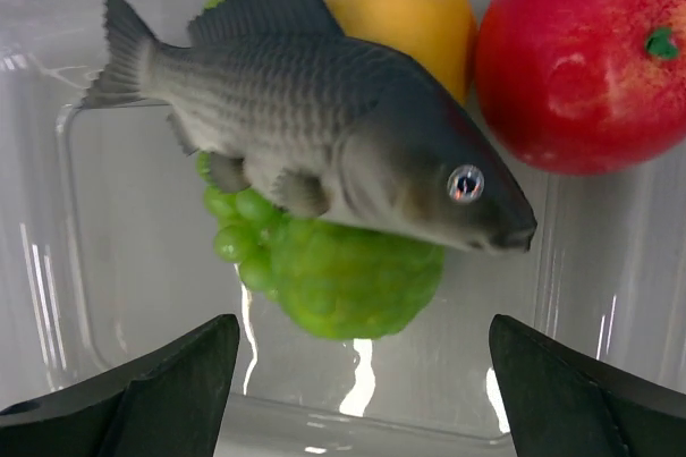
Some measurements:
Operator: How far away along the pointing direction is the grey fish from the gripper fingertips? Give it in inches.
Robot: 1.4
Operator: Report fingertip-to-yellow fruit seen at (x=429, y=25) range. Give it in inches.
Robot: 4.1
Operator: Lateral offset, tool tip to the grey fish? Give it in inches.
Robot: 0.5 to the left
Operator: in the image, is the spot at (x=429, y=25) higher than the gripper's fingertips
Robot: yes
